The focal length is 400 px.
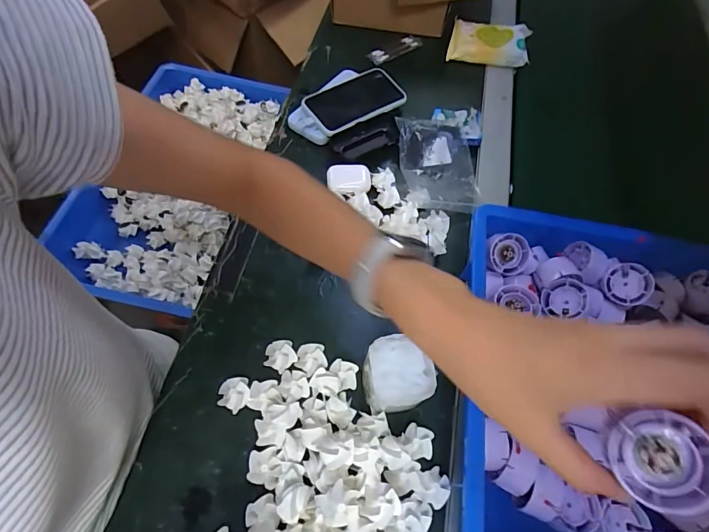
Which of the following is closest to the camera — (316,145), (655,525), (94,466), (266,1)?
(94,466)

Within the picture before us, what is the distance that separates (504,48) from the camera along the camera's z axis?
67.9cm

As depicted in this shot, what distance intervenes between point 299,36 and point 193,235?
0.808 metres

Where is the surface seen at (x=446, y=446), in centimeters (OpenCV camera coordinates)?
(9.2, 18.0, 40.3)

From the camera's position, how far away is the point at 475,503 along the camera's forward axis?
1.114 ft

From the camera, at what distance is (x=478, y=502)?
13.36 inches

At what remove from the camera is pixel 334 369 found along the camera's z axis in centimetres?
42.4

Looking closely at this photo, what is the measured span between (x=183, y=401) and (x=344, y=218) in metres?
0.270

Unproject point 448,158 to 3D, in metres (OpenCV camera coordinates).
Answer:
(0.137, -0.156, 0.586)

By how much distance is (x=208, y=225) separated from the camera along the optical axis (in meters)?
0.738

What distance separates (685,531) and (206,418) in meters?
0.465

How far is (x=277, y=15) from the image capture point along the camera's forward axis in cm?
122.5

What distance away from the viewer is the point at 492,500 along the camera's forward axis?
1.250ft

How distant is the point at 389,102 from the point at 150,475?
55.6 centimetres

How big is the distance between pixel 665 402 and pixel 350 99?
546mm

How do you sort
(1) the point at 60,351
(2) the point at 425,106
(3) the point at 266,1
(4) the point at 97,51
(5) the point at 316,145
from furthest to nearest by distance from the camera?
(3) the point at 266,1, (2) the point at 425,106, (5) the point at 316,145, (1) the point at 60,351, (4) the point at 97,51

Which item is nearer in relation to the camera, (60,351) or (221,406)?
(60,351)

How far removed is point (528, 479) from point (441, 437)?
0.278 feet

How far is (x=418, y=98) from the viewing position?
672 millimetres

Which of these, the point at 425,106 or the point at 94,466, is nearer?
the point at 94,466

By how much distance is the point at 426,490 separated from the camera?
374 millimetres

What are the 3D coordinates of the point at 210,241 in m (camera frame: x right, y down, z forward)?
(-0.272, -0.046, 0.770)
